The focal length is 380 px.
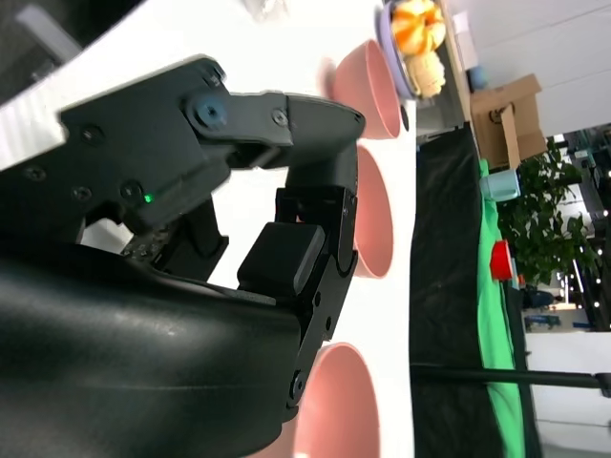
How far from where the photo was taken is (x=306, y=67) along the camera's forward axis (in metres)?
0.404

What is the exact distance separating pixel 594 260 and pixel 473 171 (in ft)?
10.897

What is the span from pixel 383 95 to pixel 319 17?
4.85 inches

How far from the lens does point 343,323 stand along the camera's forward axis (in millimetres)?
378

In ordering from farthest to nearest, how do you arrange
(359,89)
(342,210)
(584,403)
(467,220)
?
(584,403), (467,220), (359,89), (342,210)

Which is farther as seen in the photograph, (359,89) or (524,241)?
(524,241)

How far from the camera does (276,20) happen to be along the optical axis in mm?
357

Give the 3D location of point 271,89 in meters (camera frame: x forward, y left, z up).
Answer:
(0.328, 0.032, 0.124)

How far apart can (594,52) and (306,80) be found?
2107 millimetres

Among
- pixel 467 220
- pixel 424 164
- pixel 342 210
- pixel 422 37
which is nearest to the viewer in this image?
pixel 342 210

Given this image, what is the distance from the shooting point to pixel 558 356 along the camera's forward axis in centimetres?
161.2

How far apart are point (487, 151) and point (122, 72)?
6.424 ft

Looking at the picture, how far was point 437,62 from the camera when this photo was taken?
71.7 cm

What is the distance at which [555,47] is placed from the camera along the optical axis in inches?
71.50

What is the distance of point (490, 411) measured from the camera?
2.400ft

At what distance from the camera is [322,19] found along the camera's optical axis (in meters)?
0.466

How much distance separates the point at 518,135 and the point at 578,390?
1.173 metres

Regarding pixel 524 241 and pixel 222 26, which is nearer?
pixel 222 26

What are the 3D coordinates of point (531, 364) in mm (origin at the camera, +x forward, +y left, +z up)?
(1627, -975, -579)

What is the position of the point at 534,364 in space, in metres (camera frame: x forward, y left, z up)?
(1.624, -0.986, -0.578)

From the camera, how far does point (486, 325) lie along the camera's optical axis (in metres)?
0.816

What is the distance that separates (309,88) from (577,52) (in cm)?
206.5
